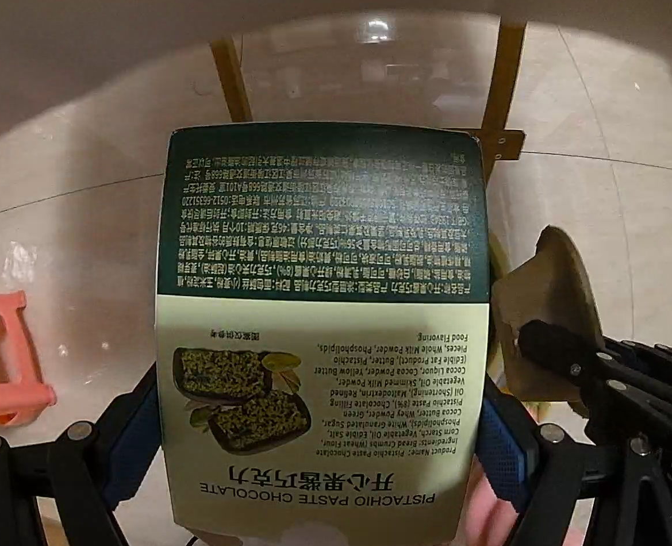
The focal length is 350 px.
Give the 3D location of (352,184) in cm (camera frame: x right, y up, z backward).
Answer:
(0.4, 2.2, -8.7)

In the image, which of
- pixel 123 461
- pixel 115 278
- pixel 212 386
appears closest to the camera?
pixel 123 461

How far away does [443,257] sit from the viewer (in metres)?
0.085

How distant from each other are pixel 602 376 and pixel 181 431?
13.4 centimetres

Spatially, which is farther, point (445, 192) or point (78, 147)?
point (78, 147)

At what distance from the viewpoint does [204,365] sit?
84mm

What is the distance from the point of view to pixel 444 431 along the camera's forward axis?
0.081m

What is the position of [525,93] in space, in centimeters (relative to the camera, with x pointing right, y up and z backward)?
(38.0, 34.7, -55.9)

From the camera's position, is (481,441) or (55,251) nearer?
(481,441)

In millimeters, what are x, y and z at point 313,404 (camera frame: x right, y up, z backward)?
(-5, -32, -83)

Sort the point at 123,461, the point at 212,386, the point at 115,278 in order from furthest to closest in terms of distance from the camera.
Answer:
1. the point at 115,278
2. the point at 212,386
3. the point at 123,461

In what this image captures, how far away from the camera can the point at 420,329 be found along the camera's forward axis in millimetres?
84

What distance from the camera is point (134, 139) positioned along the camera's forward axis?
0.584m

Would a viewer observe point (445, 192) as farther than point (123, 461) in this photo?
Yes

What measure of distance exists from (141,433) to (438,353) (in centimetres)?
7.7

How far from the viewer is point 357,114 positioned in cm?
57.0

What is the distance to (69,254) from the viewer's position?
568 millimetres

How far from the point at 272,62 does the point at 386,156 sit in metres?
0.640

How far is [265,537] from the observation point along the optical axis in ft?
0.250

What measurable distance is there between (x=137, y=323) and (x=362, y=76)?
1.995ft

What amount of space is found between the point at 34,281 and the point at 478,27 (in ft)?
3.696

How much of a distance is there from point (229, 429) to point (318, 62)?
2.186 feet

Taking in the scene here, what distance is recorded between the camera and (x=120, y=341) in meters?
0.551
